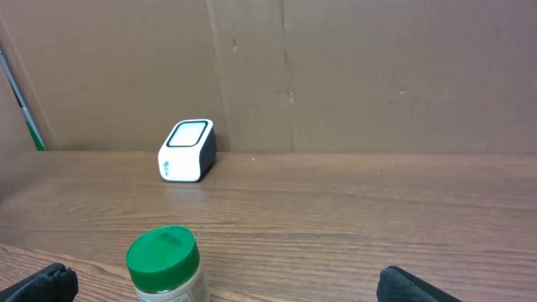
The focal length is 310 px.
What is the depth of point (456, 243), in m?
0.34
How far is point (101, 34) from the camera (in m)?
0.71
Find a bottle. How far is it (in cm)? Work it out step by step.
Location: (162, 255)
Edges: (136, 292), (201, 269)
Size in the image = sqrt((201 - 136)^2 + (292 - 269)^2) = 69 px
Physical size ≈ 6.1 cm
Distance = focal length * physical size / size in the image = 310 * 6.1 / 69 = 27.4 cm
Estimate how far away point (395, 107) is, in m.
0.53
